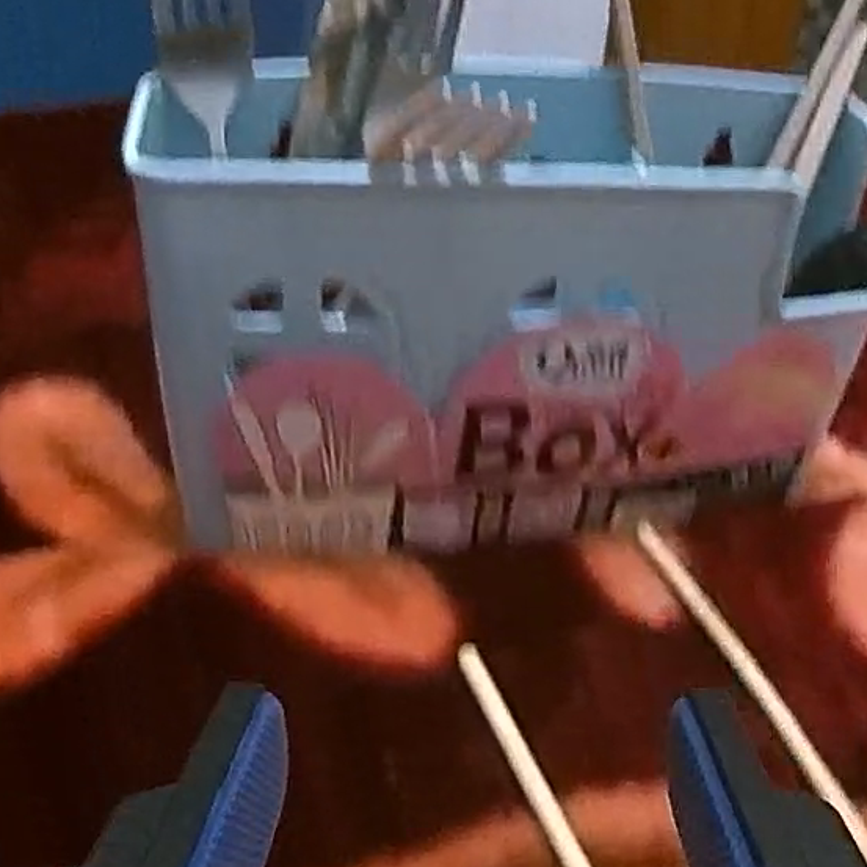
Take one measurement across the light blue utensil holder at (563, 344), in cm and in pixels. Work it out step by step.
Real size ≈ 12.6 cm
Opposite edges: (501, 58), (519, 537)
Size in the image = √((519 − 501)² + (537 − 58)²) = 479 px
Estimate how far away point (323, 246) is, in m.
0.191
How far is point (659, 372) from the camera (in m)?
0.229
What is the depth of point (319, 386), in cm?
21.4
